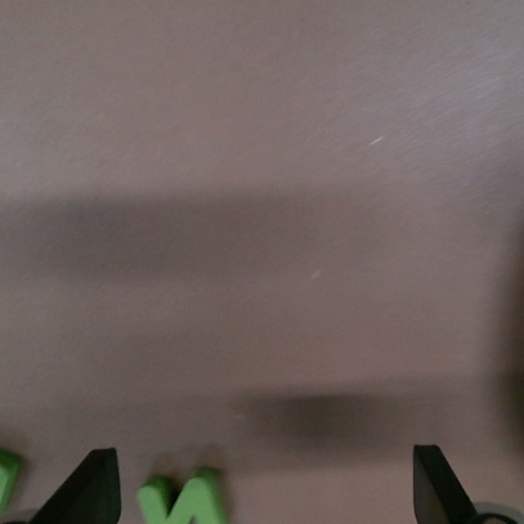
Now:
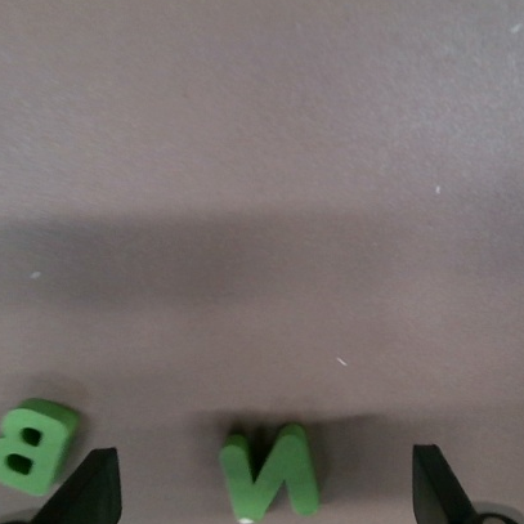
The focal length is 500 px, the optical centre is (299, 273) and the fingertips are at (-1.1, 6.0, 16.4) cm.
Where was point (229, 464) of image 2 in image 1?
[145, 503]
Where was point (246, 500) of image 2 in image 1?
out of view
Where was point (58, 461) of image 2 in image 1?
[2, 500]
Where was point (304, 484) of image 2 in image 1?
[210, 519]
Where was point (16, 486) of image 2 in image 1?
out of view
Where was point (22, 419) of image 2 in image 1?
out of view
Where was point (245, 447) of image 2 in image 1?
[161, 487]
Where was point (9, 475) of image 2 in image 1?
out of view
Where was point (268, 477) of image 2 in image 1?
[179, 513]
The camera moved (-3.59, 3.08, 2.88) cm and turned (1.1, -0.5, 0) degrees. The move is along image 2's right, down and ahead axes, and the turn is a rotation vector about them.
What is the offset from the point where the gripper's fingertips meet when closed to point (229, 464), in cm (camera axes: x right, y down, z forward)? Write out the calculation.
Same point in image 1: (145, 503)
Lens distortion: small
Without the rotation = (145, 503) rotated by (-1.1, 0.5, 0) degrees = (148, 514)
Disparity in x = 148 - 229 = -81 px
Pixels from centre = 148 - 299 = -151 px
Depth = (focal length × move right - pixels from centre × move ahead) / disparity = (500 × (-3.59) - (-151) × 2.88) / (-81) = (-1795 - (-434.88)) / (-81) = -1360.12 / (-81) = 16.8 cm
Right of the camera = (x - centre x) × depth / focal length = (229 - 299) × 16.8 / 500 = -2.4 cm
Down from the camera = (y - centre y) × depth / focal length = (464 - 273) × 16.8 / 500 = 6.4 cm
From the fingertips = (right, down, depth) - fingertips = (-2.4, 6.4, 16.8) - (-1.1, 6.0, 16.4) = (-1.3, 0.4, 0.4) cm
Would closing now pinch that exact spot? yes
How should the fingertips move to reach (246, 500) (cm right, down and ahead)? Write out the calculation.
Same point in image 1: out of view, so can't triangulate
Estimated depth ≈ 17.1 cm
Right of the camera = (x - centre x) × depth / focal length = (246 - 299) × 17.1 / 500 = -1.8 cm
Down from the camera = (y - centre y) × depth / focal length = (500 - 273) × 17.1 / 500 = 7.8 cm
From the fingertips = (right, down, depth) - fingertips = (-1.8, 7.8, 17.1) - (-1.1, 6.0, 16.4) = (-0.7, 1.8, 0.7) cm
Would closing now pinch that exact spot? no
